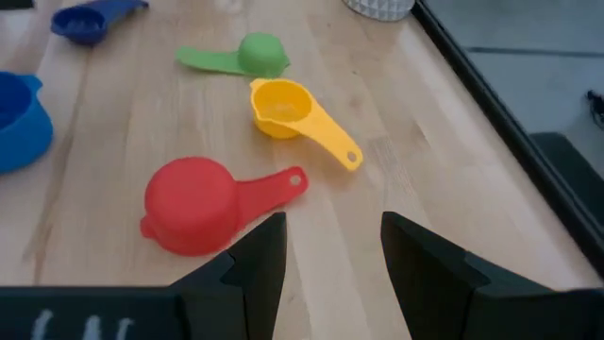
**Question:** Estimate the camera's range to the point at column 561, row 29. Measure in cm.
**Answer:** 261.7 centimetres

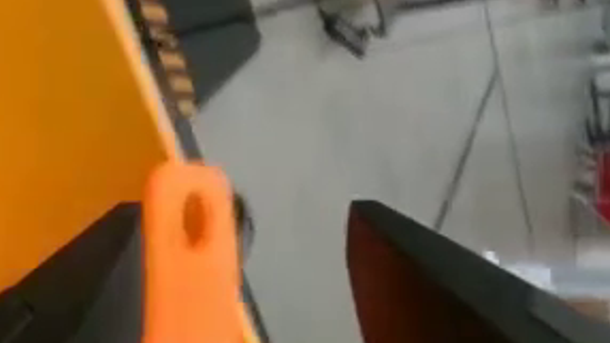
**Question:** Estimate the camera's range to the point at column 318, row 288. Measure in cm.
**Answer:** 231.0 centimetres

